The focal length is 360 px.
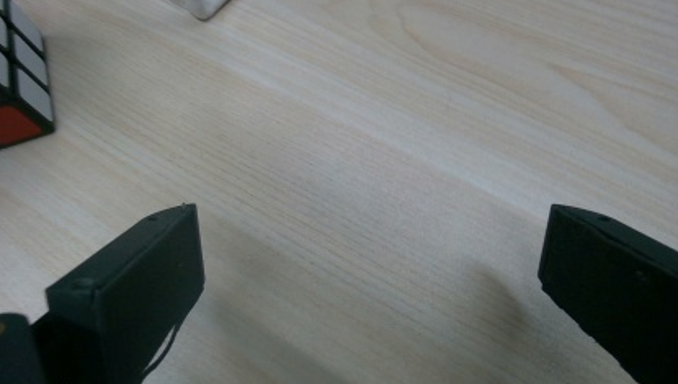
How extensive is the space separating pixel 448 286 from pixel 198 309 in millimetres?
73

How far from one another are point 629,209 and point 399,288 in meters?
0.083

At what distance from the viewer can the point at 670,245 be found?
4.40 inches

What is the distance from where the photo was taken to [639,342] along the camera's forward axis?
0.205 feet

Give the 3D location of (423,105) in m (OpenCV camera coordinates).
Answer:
(0.032, -0.033, 0.135)

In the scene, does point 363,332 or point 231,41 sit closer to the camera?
point 363,332

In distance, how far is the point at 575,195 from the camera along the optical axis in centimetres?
11.9

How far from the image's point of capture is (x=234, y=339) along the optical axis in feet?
0.323

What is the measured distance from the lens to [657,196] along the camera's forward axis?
0.120 meters

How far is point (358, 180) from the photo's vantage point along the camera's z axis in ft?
0.396

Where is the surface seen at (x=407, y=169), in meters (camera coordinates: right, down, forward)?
(0.024, -0.008, 0.123)

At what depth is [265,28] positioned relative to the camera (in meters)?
0.153

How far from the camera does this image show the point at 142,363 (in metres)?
0.061

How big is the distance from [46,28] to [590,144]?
0.739ft

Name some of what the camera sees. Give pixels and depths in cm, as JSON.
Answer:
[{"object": "cube", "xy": [18, 72], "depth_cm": 11.9}]

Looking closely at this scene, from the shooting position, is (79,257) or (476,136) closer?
(79,257)

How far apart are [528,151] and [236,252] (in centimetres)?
10.7

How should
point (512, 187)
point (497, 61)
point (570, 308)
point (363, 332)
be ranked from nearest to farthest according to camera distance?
point (570, 308) → point (363, 332) → point (512, 187) → point (497, 61)
